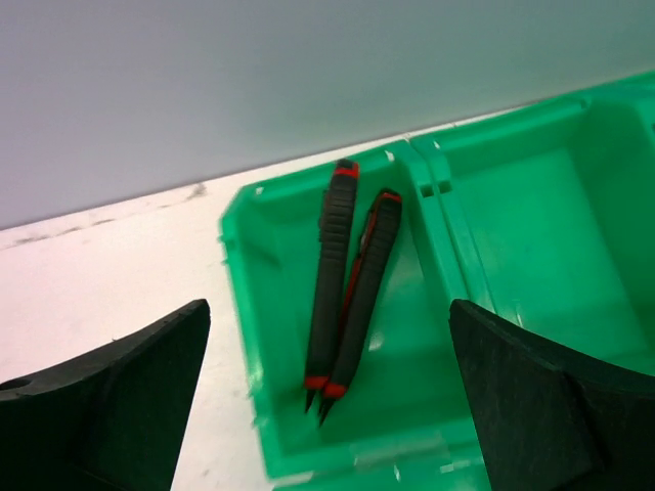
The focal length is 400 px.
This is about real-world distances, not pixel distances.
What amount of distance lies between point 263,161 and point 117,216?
0.131m

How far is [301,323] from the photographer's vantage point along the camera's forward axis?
281 mm

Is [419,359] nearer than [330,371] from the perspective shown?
No

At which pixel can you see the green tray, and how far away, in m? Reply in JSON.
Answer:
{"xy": [237, 286], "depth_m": 0.219}

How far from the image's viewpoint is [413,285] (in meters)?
0.278

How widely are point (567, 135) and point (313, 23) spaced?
0.185 m

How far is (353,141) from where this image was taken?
30.9cm

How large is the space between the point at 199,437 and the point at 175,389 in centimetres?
19.3

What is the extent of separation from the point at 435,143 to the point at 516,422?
193 millimetres

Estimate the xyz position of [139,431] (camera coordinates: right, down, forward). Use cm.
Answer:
(-4.6, 4.4, 9.6)

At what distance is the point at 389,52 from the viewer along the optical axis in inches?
8.95

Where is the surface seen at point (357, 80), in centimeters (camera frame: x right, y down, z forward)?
(1.5, -10.3, 24.6)

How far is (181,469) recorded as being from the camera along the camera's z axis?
10.91 inches

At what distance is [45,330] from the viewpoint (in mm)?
316

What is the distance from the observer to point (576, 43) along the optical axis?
247 millimetres

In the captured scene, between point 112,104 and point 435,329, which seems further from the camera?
point 435,329

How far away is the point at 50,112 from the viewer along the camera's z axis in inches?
8.86

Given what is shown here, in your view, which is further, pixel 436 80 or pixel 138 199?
pixel 138 199
